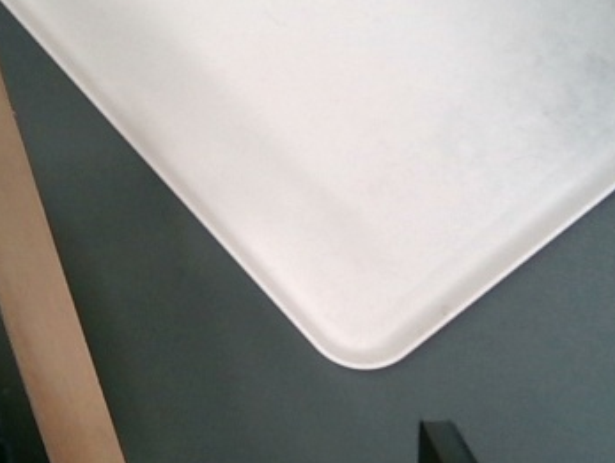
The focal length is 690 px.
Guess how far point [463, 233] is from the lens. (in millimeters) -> 381 mm
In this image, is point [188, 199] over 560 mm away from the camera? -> no
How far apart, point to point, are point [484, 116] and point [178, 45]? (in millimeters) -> 171 mm
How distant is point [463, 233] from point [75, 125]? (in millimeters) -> 229 mm
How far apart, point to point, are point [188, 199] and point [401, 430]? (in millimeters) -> 183 mm
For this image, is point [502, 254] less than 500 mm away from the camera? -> yes
